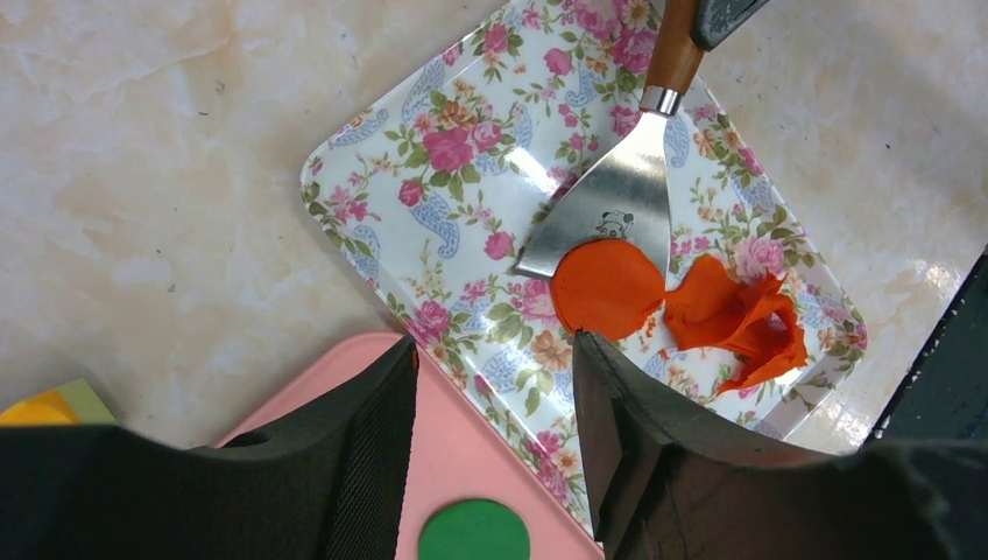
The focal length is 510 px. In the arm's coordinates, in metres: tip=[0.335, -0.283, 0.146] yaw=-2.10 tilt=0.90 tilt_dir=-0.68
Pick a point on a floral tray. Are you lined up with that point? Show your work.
Floral tray: pixel (433, 181)
Where the gripper would land if lowered straight down: (460, 318)
Offset right in the picture: about -0.015 m
Offset up in the picture: about 0.073 m
Picture right, in the arm's axes = (cos(yaw), sin(yaw)) = (cos(-2.10), sin(-2.10)) = (-0.505, -0.863)
Picture up, in the arm's axes = (-sin(yaw), cos(yaw)) = (0.863, -0.505)
Move = offset right * picture right + offset up * picture up = -0.015 * (-0.505, -0.863) + 0.073 * (0.863, -0.505) = (0.071, -0.024) m
Target = tip + move = (0.335, -0.283) + (0.071, -0.024) = (0.406, -0.307) m
Distance to move = sqrt(0.071^2 + (-0.024)^2) = 0.075 m
Lined up (within 0.02 m)? 0.075 >= 0.02, so no
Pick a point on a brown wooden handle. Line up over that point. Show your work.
Brown wooden handle: pixel (677, 55)
Where the gripper would land if lowered straight down: (460, 318)
Offset right in the picture: about 0.097 m
Offset up in the picture: about 0.126 m
Picture right, in the arm's axes = (cos(yaw), sin(yaw)) = (cos(-2.10), sin(-2.10)) = (-0.505, -0.863)
Picture up, in the arm's axes = (-sin(yaw), cos(yaw)) = (0.863, -0.505)
Move = offset right * picture right + offset up * picture up = 0.097 * (-0.505, -0.863) + 0.126 * (0.863, -0.505) = (0.060, -0.147) m
Target = tip + move = (0.335, -0.283) + (0.060, -0.147) = (0.395, -0.430) m
Distance to move = sqrt(0.060^2 + (-0.147)^2) = 0.159 m
Already lined up (within 0.02 m)? 0.159 >= 0.02, so no
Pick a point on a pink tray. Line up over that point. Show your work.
Pink tray: pixel (464, 466)
Where the gripper would land if lowered straight down: (460, 318)
Offset right in the picture: about 0.003 m
Offset up in the picture: about -0.082 m
Picture right, in the arm's axes = (cos(yaw), sin(yaw)) = (cos(-2.10), sin(-2.10)) = (-0.505, -0.863)
Picture up, in the arm's axes = (-sin(yaw), cos(yaw)) = (0.863, -0.505)
Move = offset right * picture right + offset up * picture up = 0.003 * (-0.505, -0.863) + (-0.082) * (0.863, -0.505) = (-0.072, 0.039) m
Target = tip + move = (0.335, -0.283) + (-0.072, 0.039) = (0.263, -0.244) m
Distance to move = sqrt((-0.072)^2 + 0.039^2) = 0.082 m
Already lined up (within 0.02 m)? 0.082 >= 0.02, so no
